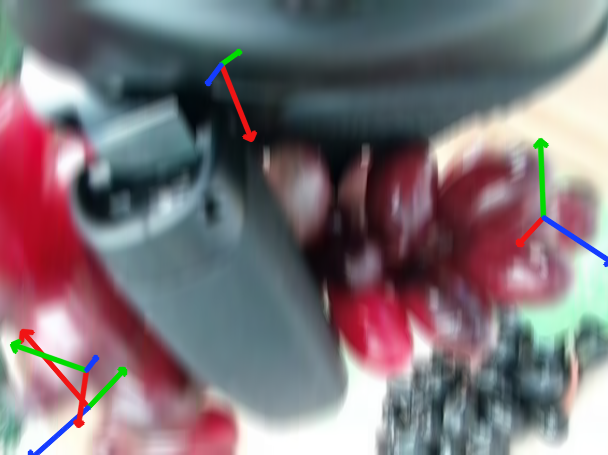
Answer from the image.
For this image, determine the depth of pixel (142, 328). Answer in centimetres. 7.7
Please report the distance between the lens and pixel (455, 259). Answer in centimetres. 9.2
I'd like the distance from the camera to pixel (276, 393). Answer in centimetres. 8.3
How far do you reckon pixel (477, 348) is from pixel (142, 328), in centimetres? 8.7
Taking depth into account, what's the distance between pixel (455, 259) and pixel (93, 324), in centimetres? 9.5
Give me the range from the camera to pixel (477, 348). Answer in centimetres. 8.6
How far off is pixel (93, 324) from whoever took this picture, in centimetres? 7.4
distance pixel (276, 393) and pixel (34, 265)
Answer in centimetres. 6.6
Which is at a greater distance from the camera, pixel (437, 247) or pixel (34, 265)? pixel (437, 247)
